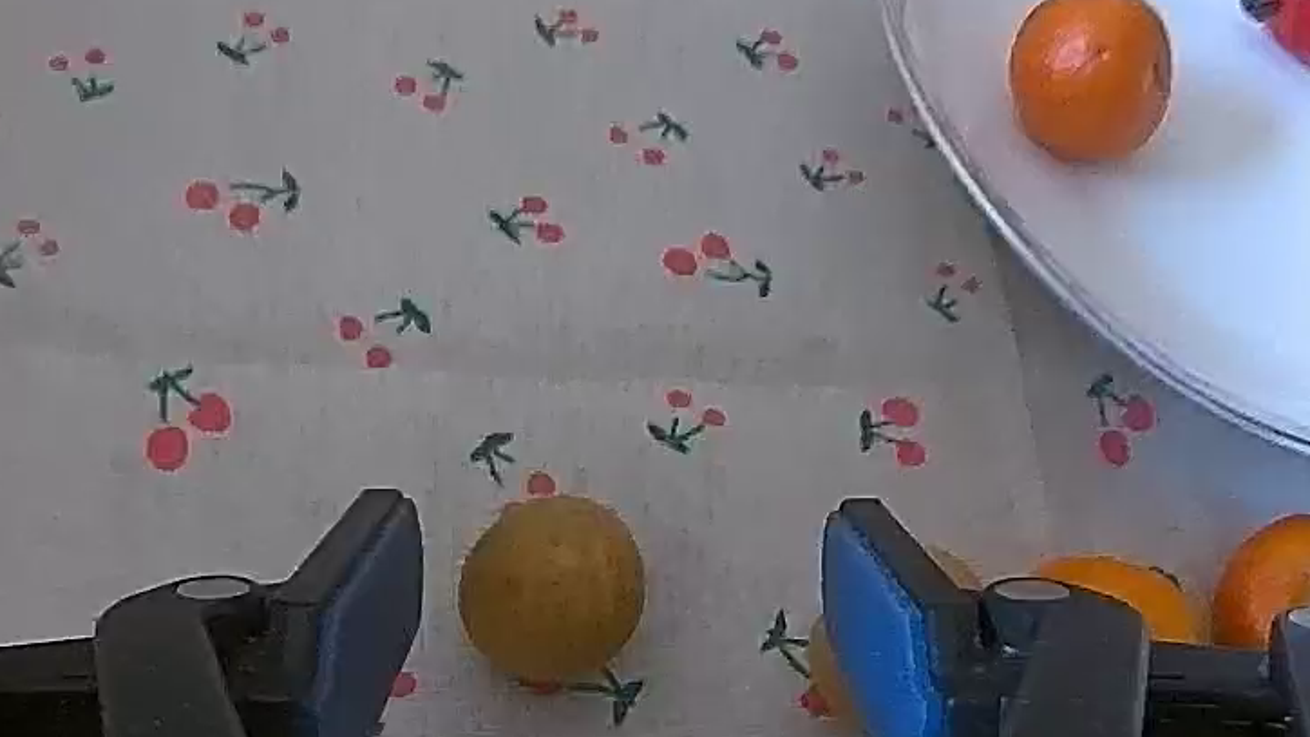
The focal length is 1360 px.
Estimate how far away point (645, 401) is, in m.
0.22
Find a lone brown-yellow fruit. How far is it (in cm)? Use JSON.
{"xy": [550, 587], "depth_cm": 17.6}
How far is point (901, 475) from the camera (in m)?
0.22
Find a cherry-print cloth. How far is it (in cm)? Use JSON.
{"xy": [272, 76], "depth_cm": 24.2}
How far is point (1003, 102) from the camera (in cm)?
26.3
